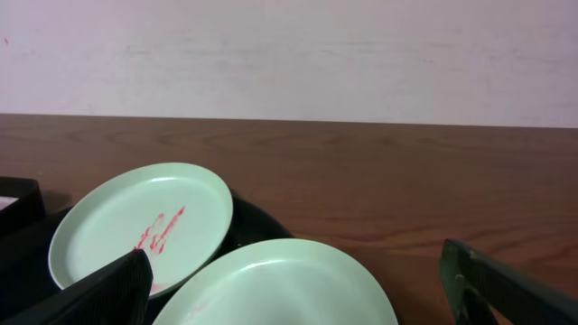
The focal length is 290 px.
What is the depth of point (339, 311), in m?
0.237
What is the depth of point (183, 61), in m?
0.578
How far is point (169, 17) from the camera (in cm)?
53.8
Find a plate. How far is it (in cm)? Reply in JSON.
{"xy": [159, 210], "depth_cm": 34.3}
